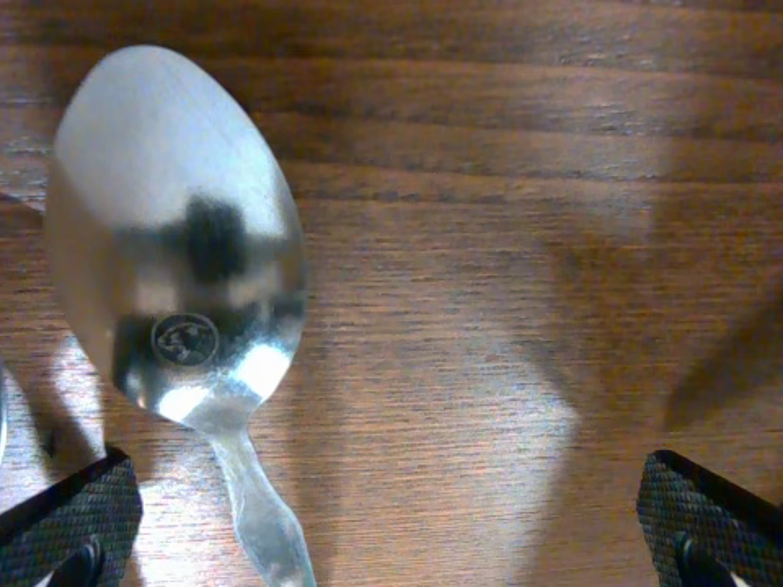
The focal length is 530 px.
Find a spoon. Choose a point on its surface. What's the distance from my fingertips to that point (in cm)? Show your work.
Where the fingertips would meet: at (387, 481), depth ≈ 9.5 cm
Spoon: at (172, 227), depth ≈ 5.7 cm
Ahead = object depth − fingertip depth = 5.7 − 9.5 = -3.8 cm
Right of the fingertips ≈ -2.3 cm
Down from the fingertips ≈ -4.1 cm
Straight-line distance = √(ahead² + right² + down²) = √((-3.8)² + (-2.3)² + (-4.1)²) = 6.0 cm
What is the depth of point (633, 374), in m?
0.09
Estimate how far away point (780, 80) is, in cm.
6.4
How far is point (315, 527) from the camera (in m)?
0.11
